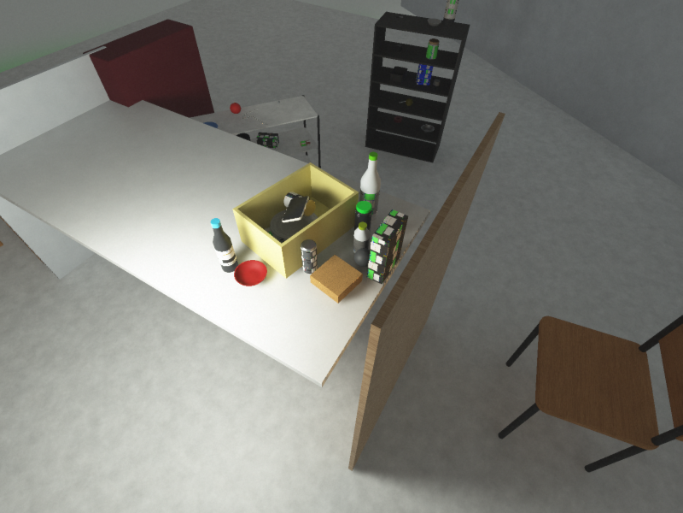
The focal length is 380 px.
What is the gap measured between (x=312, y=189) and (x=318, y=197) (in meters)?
0.046

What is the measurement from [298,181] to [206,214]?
40.8 cm

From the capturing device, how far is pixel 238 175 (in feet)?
5.638

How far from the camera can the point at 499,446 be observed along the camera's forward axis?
1741mm

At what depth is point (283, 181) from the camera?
4.710 ft

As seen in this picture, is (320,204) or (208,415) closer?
(320,204)

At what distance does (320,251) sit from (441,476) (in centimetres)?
113.8

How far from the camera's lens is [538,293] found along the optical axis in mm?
2299

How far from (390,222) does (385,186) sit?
5.723 ft

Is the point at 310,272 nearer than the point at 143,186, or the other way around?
the point at 310,272

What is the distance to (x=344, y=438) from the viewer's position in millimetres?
1752

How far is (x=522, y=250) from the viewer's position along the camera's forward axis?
2.520 metres

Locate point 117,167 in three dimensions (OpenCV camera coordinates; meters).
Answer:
(-1.035, -0.412, 1.741)

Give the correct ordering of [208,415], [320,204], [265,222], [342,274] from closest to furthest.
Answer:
[342,274], [265,222], [320,204], [208,415]

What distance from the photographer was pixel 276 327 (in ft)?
4.014

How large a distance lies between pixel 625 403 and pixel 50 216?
2.362 m

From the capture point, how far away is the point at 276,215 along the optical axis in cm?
148.5

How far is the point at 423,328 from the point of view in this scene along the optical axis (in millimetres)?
2128

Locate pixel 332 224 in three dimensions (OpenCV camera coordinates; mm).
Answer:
(-33, -118, 1387)

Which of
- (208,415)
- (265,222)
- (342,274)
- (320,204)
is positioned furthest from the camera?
(208,415)

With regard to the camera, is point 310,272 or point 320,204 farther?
point 320,204

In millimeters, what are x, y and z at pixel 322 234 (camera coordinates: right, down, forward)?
(-70, -79, 1372)

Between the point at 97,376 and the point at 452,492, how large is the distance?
178.9 centimetres
